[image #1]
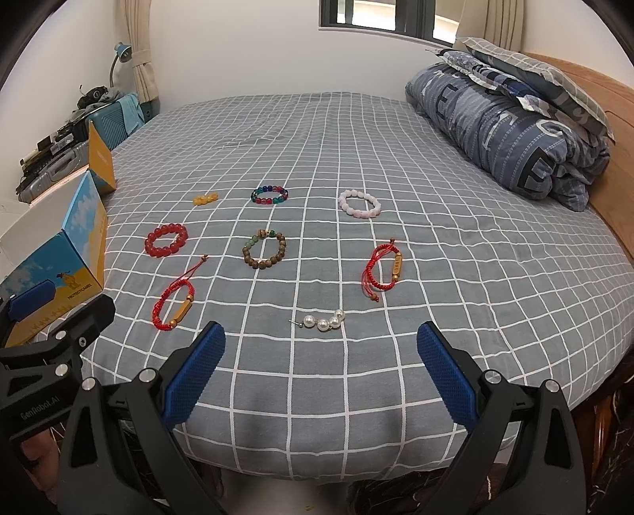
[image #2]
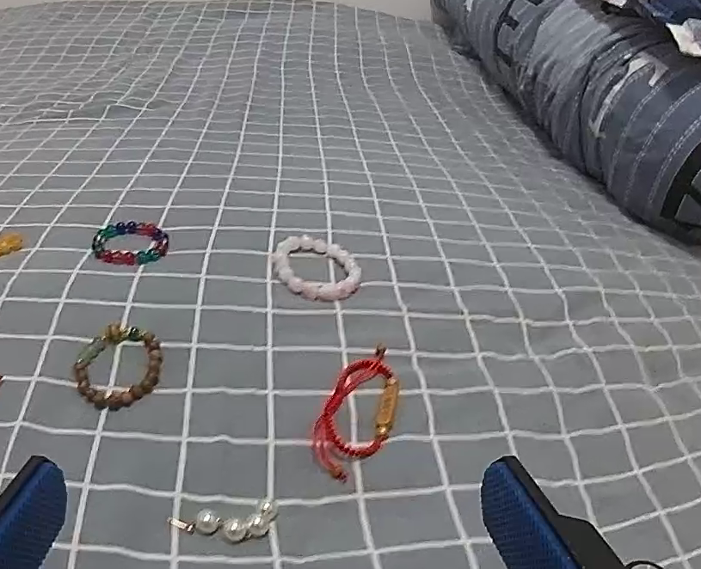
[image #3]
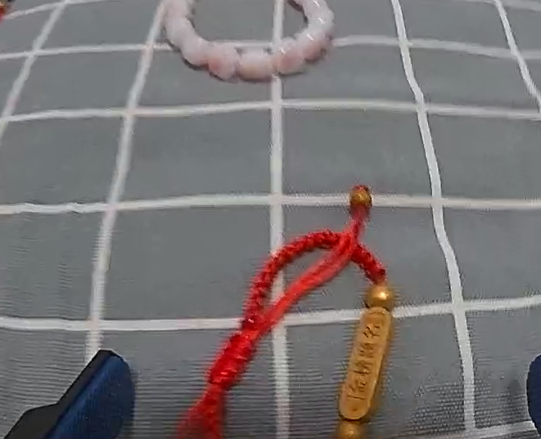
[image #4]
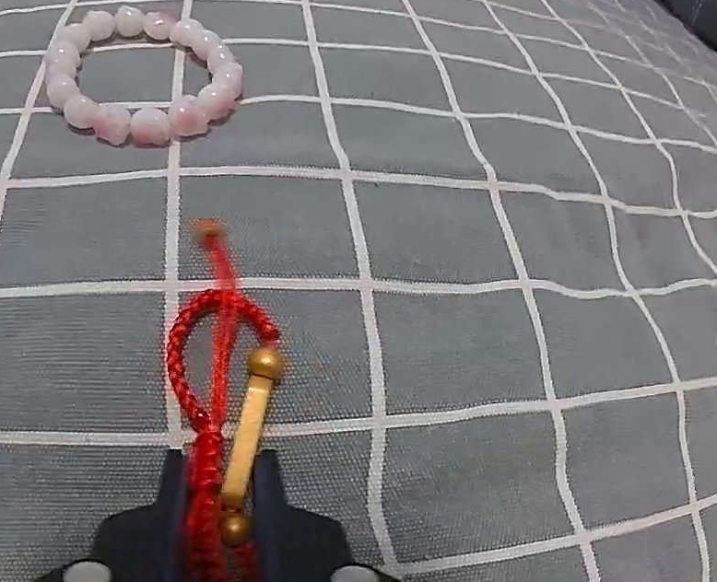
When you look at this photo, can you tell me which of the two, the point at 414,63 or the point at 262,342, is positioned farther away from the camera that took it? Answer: The point at 414,63, it's more distant.
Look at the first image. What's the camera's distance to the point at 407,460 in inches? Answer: The camera is 5.6 in from the point at 407,460.
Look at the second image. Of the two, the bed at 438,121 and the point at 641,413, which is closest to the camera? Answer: The point at 641,413 is closer.
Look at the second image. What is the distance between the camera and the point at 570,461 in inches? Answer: Somewhere near 12.2 in.
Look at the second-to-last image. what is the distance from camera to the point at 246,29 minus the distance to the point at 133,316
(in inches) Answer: 2.3 in more distance.
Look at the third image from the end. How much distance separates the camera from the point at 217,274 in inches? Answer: Looks like 15.5 in.
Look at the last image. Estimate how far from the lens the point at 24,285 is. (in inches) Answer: About 4.8 in.
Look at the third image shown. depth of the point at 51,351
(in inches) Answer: I'd estimate 4.9 in.
